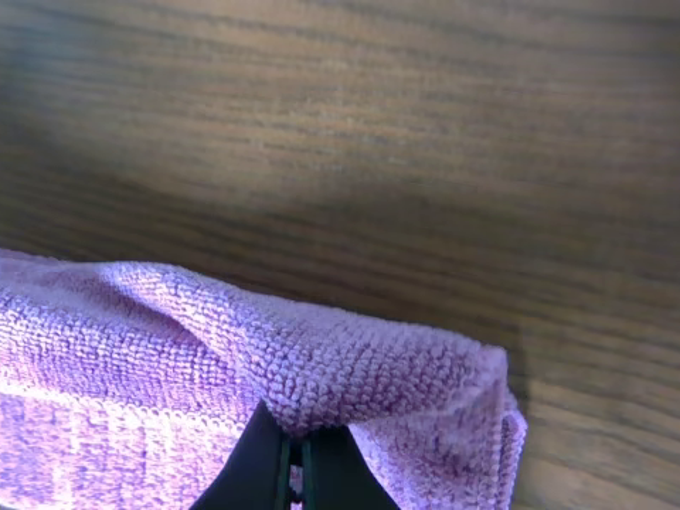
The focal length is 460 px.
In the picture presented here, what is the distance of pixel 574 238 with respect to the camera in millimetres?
153

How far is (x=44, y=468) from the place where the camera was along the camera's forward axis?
151 mm

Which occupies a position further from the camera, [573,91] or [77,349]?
[573,91]

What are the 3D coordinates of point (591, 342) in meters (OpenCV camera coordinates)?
(0.076, 0.027, 0.149)

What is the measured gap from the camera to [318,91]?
0.569 ft

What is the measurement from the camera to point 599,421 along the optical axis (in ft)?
0.479

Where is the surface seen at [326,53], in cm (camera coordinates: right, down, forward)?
(-0.5, -7.7, 17.5)

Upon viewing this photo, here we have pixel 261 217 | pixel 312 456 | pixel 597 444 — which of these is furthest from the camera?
pixel 261 217

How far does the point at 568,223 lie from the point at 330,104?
0.091 metres

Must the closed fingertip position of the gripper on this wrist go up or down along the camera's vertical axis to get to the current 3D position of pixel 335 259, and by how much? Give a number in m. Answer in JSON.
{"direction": "up", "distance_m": 0.033}

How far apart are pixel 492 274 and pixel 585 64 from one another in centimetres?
7.6

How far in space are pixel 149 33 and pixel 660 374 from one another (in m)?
0.224

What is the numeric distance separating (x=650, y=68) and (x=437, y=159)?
70 mm

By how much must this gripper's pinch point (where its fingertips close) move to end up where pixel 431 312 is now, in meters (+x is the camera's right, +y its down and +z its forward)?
(0.040, -0.015, 0.063)

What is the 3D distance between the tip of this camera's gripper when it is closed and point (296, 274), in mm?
77

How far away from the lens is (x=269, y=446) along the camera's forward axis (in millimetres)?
66

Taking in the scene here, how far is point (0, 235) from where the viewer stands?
0.625 feet

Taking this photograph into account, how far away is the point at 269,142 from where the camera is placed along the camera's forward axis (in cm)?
17.4

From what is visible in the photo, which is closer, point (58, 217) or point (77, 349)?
point (77, 349)

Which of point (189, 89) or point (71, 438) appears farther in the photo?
point (189, 89)

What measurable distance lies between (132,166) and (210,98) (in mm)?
43

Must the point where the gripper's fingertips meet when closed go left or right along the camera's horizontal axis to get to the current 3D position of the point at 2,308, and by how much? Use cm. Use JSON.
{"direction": "left", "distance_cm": 8.9}

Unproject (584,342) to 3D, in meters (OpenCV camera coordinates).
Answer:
(0.075, 0.027, 0.149)

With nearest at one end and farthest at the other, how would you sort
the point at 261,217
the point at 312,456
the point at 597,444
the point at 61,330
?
the point at 312,456 < the point at 61,330 < the point at 597,444 < the point at 261,217

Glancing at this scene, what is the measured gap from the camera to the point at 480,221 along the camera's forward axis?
0.158 meters

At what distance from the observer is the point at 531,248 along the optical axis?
15.5cm

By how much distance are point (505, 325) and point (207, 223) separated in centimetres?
11.2
